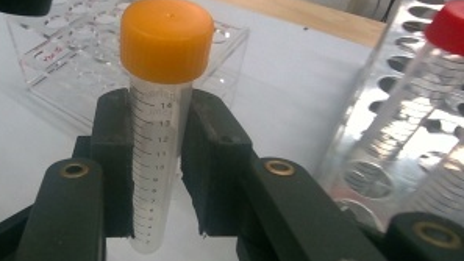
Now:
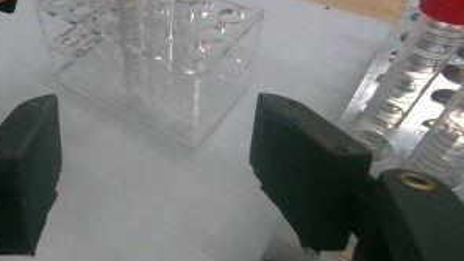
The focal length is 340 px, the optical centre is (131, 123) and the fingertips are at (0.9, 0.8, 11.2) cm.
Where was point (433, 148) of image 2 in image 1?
[440, 187]
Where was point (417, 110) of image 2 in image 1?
[415, 142]
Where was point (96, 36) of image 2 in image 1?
[71, 51]
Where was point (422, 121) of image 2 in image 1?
[420, 154]
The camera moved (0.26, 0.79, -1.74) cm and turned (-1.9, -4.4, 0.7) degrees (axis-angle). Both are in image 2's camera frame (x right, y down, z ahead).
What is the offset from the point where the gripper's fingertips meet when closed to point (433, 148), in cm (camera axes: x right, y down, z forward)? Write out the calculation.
Same point in image 1: (440, 187)
Lens distortion: small
With the camera's turn undone = (440, 187) rotated by (1.9, 4.4, -0.7) degrees = (490, 176)
Disparity in x = 490 − 433 = 57 px
Pixels from centre = 490 − 131 = 359 px
Depth = (focal length × move right − pixels from centre × move ahead) / disparity = (340 × 0.26 − 359 × (-1.74)) / 57 = (88.4 − (-624.66)) / 57 = 713.06 / 57 = 12.5 cm
Right of the camera = (x − centre x) × depth / focal length = (433 − 131) × 12.5 / 340 = 11.1 cm
Down from the camera = (y − centre y) × depth / focal length = (148 − 123) × 12.5 / 340 = 0.9 cm
From the fingertips = (right, down, depth) − fingertips = (11.1, 0.9, 12.5) − (0.9, 0.8, 11.2) = (10.2, 0.1, 1.3) cm
Is that point where the fingertips would close? no
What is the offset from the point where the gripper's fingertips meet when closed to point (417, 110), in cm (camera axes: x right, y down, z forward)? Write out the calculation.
Same point in image 1: (415, 142)
Lens distortion: small
With the camera's turn undone = (415, 142) rotated by (1.9, 4.4, -0.7) degrees = (462, 128)
Disparity in x = 462 − 417 = 45 px
Pixels from centre = 462 − 131 = 331 px
Depth = (focal length × move right − pixels from centre × move ahead) / disparity = (340 × 0.26 − 331 × (-1.74)) / 45 = (88.4 − (-575.94)) / 45 = 664.34 / 45 = 14.8 cm
Right of the camera ≈ 12.6 cm
Down from the camera ≈ -0.6 cm
From the fingertips = (right, down, depth) − fingertips = (12.6, -0.6, 14.8) − (0.9, 0.8, 11.2) = (11.7, -1.4, 3.6) cm
Is that point where the fingertips would close? no
